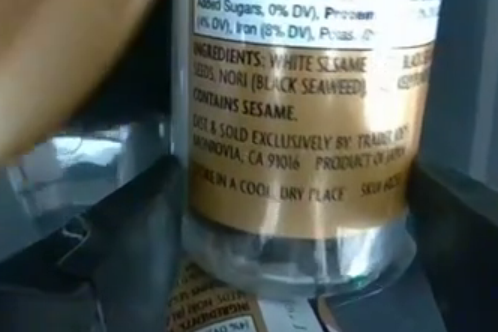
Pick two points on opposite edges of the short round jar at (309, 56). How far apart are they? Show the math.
True size ≈ 4.9 cm
Edges: (180, 41), (429, 71)
Size in pixels = √((429 − 180)² + (71 − 41)²) = 251 px
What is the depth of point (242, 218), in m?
0.094
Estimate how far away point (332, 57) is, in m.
0.085
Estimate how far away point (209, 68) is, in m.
0.092
